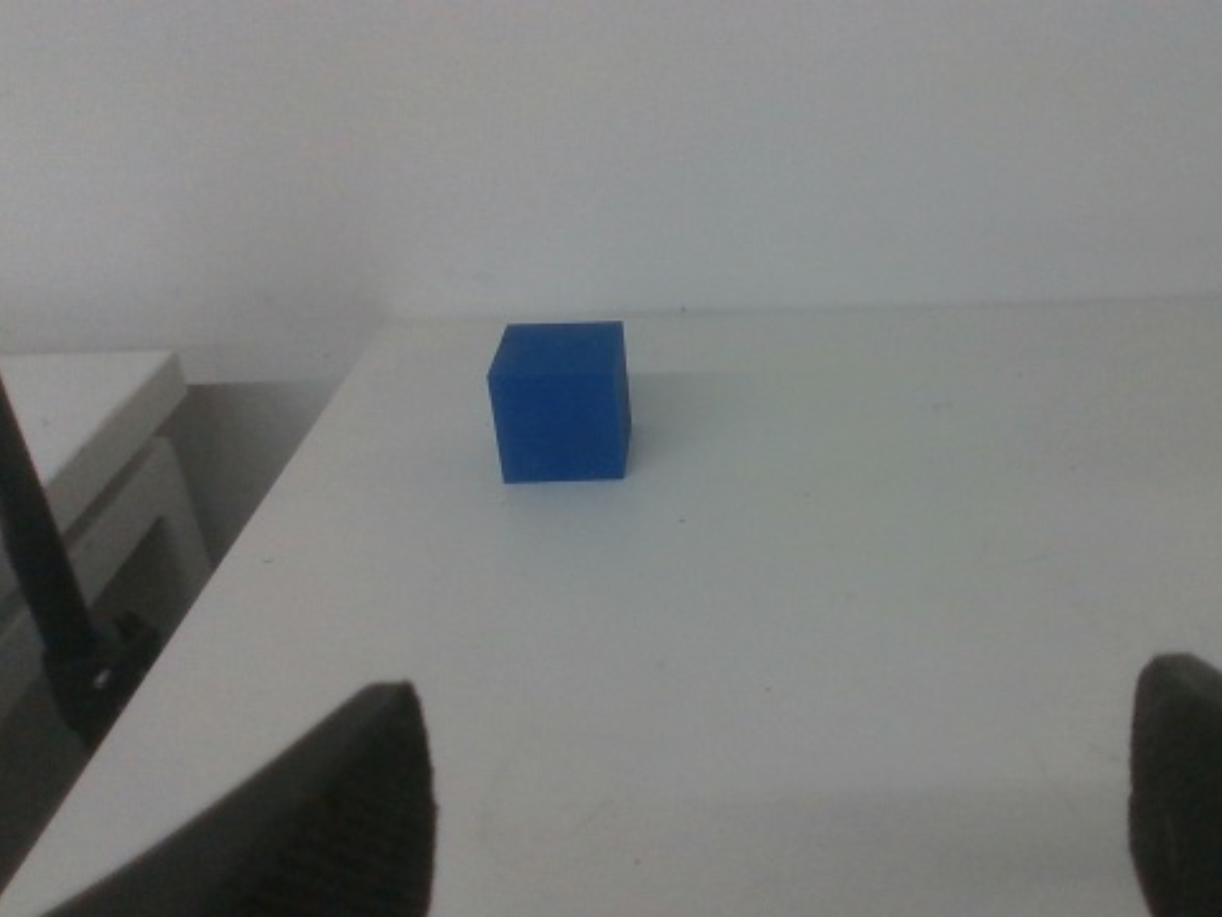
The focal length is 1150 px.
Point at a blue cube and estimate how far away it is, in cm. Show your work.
Pixel: (561, 401)
Endpoints: (556, 325), (562, 480)
Size in pixels = sqrt((562 - 556)**2 + (480 - 325)**2) = 155 px
Physical size ~ 7.0 cm
Depth = focal length * physical size / size in pixels = 1150 * 7.0 / 155 = 51.9 cm
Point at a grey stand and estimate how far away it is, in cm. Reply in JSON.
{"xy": [42, 536], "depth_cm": 45.5}
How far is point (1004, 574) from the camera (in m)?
0.425
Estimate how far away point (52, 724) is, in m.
0.511
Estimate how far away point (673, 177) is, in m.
0.620
